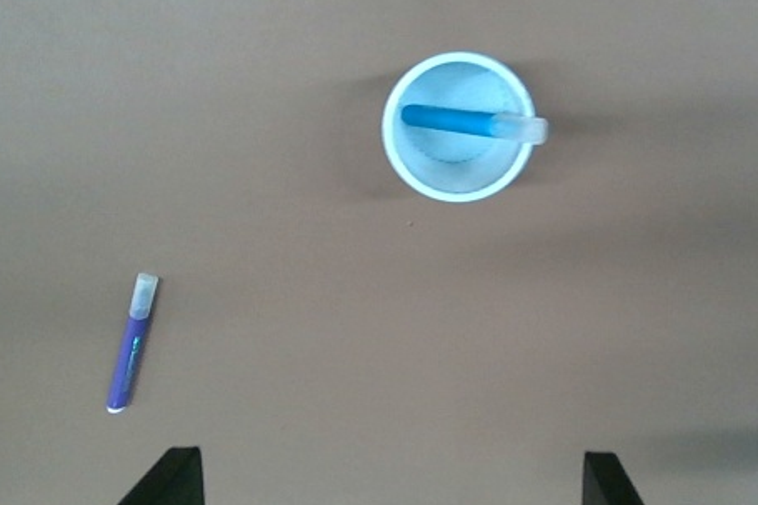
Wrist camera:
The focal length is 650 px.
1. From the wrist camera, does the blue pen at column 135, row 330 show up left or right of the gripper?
left
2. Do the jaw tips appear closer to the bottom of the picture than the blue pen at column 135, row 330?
yes
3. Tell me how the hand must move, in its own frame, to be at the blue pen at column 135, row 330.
left by 0.236m / down by 0.060m / forward by 0.357m
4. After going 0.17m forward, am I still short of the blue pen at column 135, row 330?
yes
